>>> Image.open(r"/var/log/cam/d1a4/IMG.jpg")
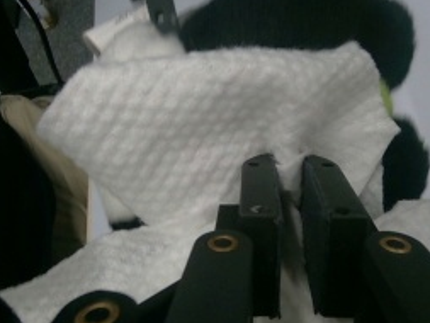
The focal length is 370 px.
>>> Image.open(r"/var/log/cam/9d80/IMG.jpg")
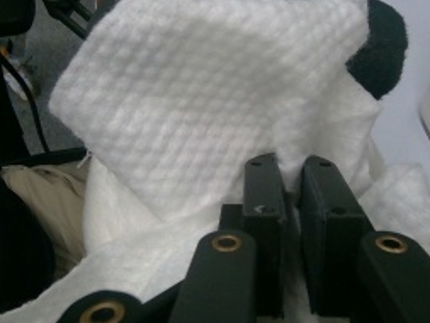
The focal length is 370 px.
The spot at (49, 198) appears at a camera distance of 0.441 meters.
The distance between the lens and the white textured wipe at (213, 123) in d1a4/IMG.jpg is 0.114 meters.
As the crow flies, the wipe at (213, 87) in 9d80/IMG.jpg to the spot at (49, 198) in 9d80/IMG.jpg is 0.386 meters.
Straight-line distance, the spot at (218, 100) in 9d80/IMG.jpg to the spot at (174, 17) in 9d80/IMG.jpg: 0.028 meters.
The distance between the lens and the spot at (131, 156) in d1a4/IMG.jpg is 0.117 meters.
